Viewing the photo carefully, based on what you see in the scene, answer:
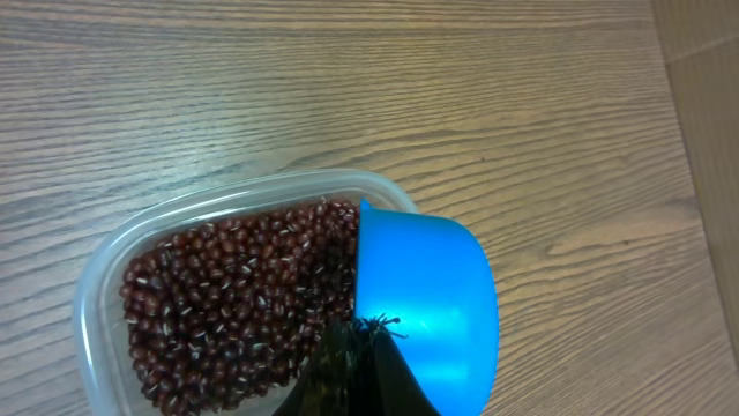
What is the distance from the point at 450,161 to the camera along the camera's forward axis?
0.30 m

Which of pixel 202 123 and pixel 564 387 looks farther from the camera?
pixel 564 387

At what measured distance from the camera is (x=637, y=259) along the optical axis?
0.38 m

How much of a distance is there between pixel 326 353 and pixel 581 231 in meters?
0.35

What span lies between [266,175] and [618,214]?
0.35m

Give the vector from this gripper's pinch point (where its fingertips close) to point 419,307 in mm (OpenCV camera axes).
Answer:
(15, -6, 13)

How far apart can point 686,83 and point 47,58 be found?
0.58 m

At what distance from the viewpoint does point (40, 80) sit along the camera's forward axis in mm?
199

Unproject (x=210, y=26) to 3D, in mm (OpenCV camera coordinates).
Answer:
(-99, -114, 236)

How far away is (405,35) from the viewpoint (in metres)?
0.29

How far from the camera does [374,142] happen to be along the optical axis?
27.4 cm

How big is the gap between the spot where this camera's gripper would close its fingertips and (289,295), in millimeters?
105

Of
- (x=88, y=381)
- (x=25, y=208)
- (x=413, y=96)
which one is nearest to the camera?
(x=88, y=381)

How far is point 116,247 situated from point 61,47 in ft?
0.45

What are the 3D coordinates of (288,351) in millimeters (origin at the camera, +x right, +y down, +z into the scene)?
(-40, 74, 190)

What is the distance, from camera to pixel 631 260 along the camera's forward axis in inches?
14.88

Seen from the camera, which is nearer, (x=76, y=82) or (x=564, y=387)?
(x=76, y=82)

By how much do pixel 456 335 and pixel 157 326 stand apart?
13.2 cm

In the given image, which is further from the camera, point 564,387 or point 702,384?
point 702,384

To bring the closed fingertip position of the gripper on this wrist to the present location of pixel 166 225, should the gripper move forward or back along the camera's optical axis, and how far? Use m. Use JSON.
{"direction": "forward", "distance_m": 0.064}

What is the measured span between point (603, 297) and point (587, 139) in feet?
0.51

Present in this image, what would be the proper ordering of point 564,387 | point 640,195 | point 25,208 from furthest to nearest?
1. point 640,195
2. point 564,387
3. point 25,208

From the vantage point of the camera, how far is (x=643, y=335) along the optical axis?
37.5 centimetres

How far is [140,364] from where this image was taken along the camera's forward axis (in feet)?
0.53

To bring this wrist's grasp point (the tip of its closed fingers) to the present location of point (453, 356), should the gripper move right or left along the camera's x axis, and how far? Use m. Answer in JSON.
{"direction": "right", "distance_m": 0.024}

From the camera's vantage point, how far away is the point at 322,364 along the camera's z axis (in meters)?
0.07

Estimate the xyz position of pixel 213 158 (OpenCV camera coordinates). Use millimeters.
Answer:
(-94, -29, 229)
